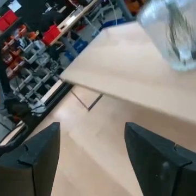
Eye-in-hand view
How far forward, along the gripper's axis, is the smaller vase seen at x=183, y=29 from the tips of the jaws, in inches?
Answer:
The smaller vase seen at x=183, y=29 is 4.1 inches ahead.
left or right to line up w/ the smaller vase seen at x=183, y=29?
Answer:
Hmm, right.
